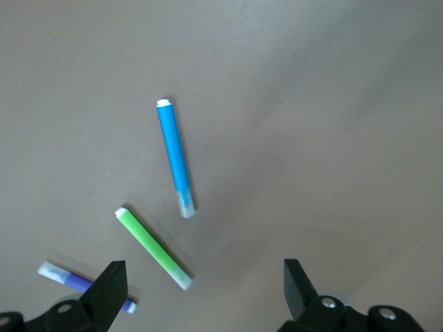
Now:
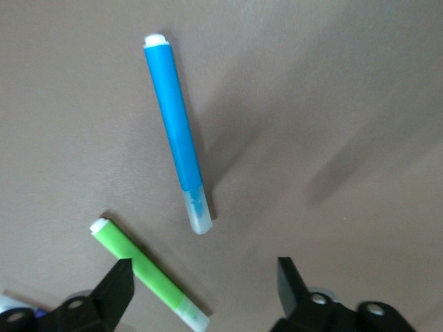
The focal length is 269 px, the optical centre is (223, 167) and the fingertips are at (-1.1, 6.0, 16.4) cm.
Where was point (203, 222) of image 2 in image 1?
[189, 211]
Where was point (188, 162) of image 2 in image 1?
[180, 173]
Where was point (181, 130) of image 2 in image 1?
[177, 156]
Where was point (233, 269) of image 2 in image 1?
[208, 243]
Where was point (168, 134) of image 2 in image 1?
[169, 158]
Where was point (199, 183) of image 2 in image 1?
[187, 186]
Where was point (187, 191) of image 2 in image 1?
[179, 190]
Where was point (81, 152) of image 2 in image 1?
[111, 164]
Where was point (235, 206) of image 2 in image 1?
[210, 201]
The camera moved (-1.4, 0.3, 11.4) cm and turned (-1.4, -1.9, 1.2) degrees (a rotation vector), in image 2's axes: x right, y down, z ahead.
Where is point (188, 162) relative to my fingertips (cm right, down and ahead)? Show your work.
Same point in image 1: (180, 173)
Lens distortion: small
With the camera's turn undone = (180, 173) rotated by (1.4, 1.9, -1.2) degrees = (189, 167)
Shift in y = 167 - 162 = 5 px, too small to triangulate
Estimated depth ≈ 17.7 cm
Right of the camera = (x - centre x) × depth / focal length = (188 - 223) × 17.7 / 269 = -2.3 cm
Down from the camera = (y - centre y) × depth / focal length = (162 - 167) × 17.7 / 269 = -0.3 cm
Offset = (right, down, depth) - fingertips = (-2.3, -0.3, 17.7) - (-1.1, 6.0, 16.4) = (-1.2, -6.3, 1.3) cm
If I closed now, would that point be between the fingertips? no
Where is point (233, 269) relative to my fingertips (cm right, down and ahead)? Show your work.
Same point in image 1: (208, 243)
Lens distortion: small
With the camera's turn undone = (208, 243) rotated by (1.4, 1.9, -1.2) degrees = (219, 236)
Shift in y = 236 - 269 = -33 px
Pixels from centre = 236 - 167 = 69 px
Depth = (focal length × move down - pixels from centre × move ahead) / shift = (269 × 0.3 - 69 × 11.4) / (-33) = (80.7 - 786.6) / (-33) = -705.9 / (-33) = 21.4 cm
Right of the camera = (x - centre x) × depth / focal length = (233 - 223) × 21.4 / 269 = 0.8 cm
Down from the camera = (y - centre y) × depth / focal length = (269 - 167) × 21.4 / 269 = 8.1 cm
Offset = (right, down, depth) - fingertips = (0.8, 8.1, 21.4) - (-1.1, 6.0, 16.4) = (1.9, 2.1, 5.0) cm
If I closed now, would that point be between the fingertips? no
